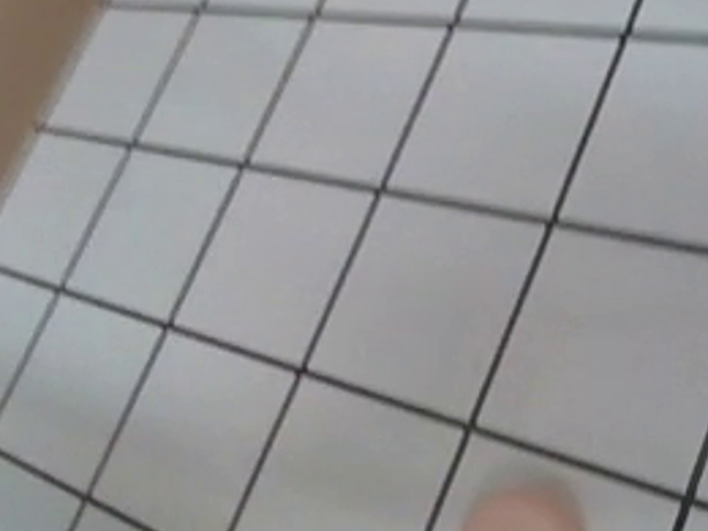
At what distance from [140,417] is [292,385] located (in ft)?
0.32

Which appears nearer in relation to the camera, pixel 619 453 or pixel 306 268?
pixel 619 453

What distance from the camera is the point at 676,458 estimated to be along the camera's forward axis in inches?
16.19

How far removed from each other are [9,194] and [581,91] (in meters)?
0.40

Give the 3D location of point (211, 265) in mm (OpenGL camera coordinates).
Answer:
(-78, 0, -592)

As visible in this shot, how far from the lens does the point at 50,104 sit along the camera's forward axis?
0.74 m

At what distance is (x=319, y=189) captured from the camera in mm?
571

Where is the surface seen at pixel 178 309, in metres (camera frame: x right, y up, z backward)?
(-0.096, -0.024, -0.591)

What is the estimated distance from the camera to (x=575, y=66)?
1.693 feet

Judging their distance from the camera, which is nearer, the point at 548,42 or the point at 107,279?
the point at 548,42

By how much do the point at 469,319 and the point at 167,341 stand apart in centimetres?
18.2

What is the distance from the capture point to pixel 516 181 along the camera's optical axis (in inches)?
19.92

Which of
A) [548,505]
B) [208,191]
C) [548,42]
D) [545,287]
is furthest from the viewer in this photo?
[208,191]

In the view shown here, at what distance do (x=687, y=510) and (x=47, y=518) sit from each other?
0.34 m

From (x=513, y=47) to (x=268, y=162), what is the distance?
0.15m

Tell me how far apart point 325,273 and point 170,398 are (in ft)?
0.35

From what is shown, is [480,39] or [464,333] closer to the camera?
[464,333]

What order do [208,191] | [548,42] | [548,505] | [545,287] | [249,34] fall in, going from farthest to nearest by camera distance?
[249,34] > [208,191] > [548,42] > [545,287] > [548,505]

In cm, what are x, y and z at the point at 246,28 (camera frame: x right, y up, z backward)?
(-6.6, 14.5, -66.2)

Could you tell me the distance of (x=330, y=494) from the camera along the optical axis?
1.601 ft

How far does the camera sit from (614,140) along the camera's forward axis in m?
0.49

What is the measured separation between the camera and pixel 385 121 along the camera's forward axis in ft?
1.86

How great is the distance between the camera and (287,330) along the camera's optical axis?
543 mm
